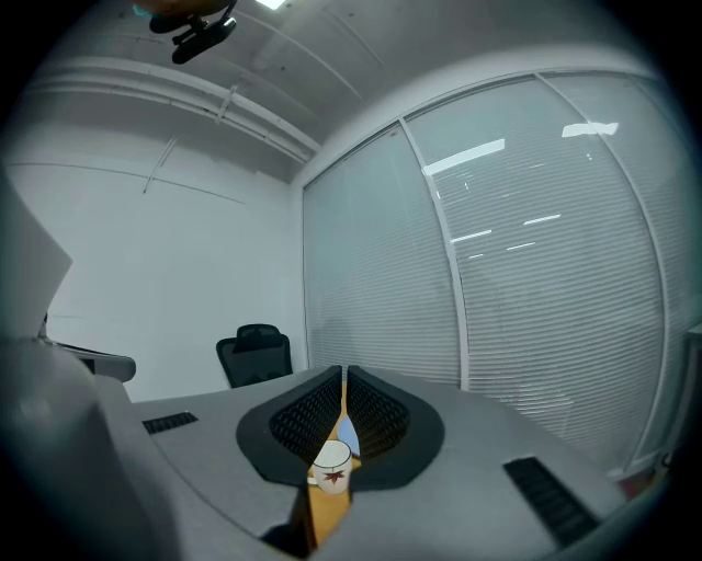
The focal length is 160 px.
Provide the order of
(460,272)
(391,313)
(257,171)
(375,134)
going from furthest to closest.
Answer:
(257,171), (375,134), (391,313), (460,272)

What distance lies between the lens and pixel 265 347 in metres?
1.044

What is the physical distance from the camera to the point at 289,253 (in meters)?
1.626

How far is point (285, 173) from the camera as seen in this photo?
69.74 inches

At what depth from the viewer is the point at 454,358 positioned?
0.641 m

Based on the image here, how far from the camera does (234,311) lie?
112.2 cm

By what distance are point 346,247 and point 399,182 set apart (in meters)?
0.546

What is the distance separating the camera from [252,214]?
137.8 cm

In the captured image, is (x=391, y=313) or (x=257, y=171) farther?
(x=257, y=171)

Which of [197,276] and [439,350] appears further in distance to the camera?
[197,276]

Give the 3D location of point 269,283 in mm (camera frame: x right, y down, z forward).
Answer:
(-717, 2, 1399)

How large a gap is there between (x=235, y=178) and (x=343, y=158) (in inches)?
41.48

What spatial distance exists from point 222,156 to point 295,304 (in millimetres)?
1647

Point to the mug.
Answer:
(329,468)

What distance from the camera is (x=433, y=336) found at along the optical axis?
716 millimetres

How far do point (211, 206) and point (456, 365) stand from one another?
196.8 centimetres

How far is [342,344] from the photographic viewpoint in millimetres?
1068

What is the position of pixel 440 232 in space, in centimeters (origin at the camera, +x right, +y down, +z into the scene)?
(44.5, -24.7, 74.0)
